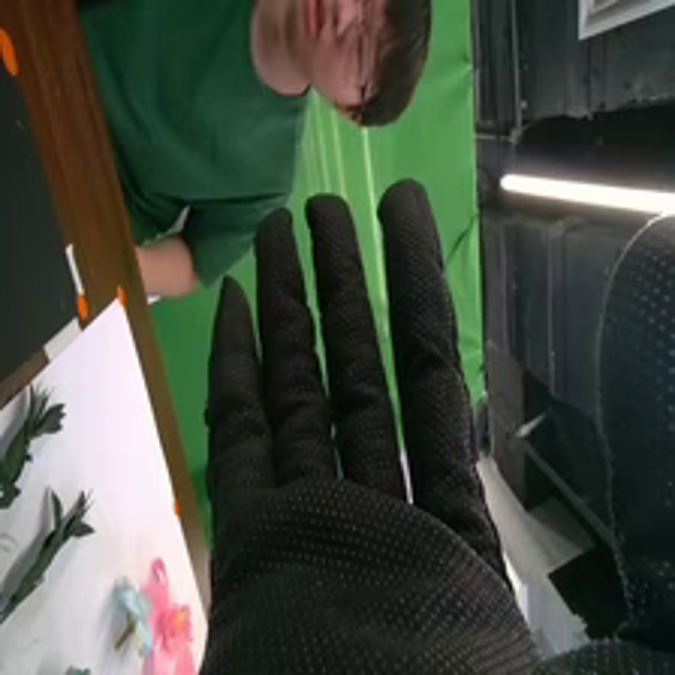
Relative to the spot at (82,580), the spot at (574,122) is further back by 2.0 metres.
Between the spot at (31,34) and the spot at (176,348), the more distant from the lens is the spot at (176,348).
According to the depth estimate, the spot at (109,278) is 0.3 metres from the camera.
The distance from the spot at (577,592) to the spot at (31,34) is 3.5 metres.
